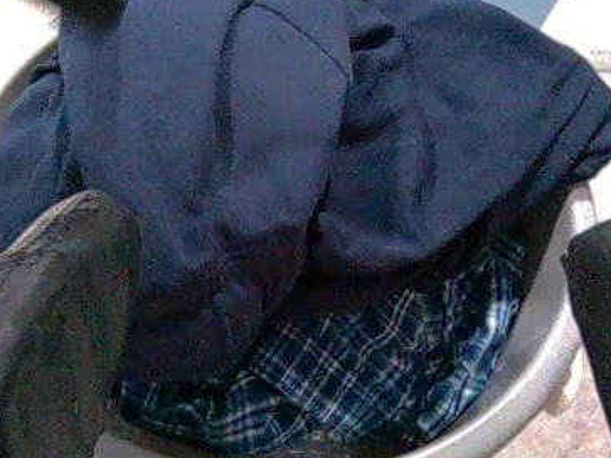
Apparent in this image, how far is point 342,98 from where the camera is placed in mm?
301

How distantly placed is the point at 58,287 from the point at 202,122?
217 mm

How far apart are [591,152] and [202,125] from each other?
20.2 centimetres

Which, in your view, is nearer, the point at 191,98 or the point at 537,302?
the point at 191,98

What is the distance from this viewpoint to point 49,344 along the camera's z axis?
69 mm

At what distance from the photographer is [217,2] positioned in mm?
334

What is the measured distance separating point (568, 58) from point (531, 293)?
127mm

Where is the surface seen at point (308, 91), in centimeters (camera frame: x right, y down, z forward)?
(0.2, -6.0, 29.7)

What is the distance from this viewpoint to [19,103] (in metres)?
0.301

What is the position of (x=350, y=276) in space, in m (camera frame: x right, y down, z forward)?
(0.021, 0.022, 0.307)

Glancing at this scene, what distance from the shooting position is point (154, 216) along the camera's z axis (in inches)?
10.07

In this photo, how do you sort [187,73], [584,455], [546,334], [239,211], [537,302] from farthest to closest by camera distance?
1. [584,455]
2. [537,302]
3. [546,334]
4. [187,73]
5. [239,211]

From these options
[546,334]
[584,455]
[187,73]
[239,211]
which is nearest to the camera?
[239,211]

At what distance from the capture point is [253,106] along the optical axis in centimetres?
29.0

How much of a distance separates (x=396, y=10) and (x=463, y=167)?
94 millimetres

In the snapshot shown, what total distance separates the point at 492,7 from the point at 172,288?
0.740ft

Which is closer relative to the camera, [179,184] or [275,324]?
[179,184]

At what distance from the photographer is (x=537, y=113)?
13.36 inches

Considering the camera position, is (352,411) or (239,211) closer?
(239,211)

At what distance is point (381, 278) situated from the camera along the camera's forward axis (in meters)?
0.318

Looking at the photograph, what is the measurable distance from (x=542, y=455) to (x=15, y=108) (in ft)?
2.667

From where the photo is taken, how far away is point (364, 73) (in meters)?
0.328

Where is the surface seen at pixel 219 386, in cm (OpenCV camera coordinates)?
(-4.0, 7.4, 31.5)
